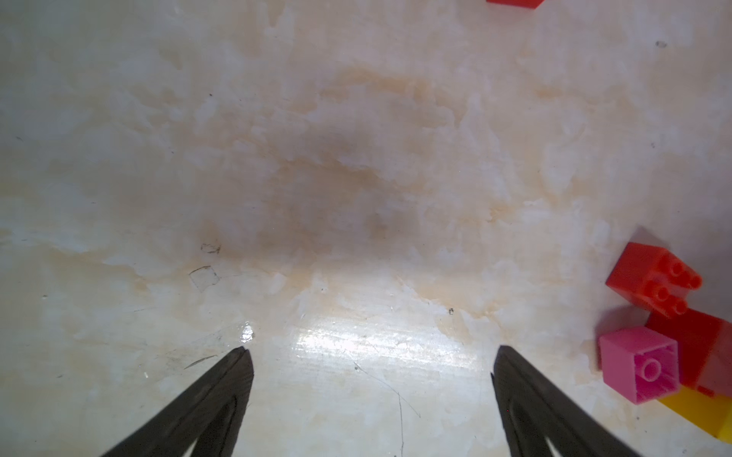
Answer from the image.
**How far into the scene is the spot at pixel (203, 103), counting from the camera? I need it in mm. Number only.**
132

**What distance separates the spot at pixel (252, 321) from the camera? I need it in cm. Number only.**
14.4

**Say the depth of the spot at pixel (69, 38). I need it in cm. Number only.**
12.2

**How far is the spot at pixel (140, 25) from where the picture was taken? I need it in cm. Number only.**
12.5

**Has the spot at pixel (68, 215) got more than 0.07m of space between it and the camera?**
yes

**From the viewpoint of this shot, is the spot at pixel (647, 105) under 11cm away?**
no

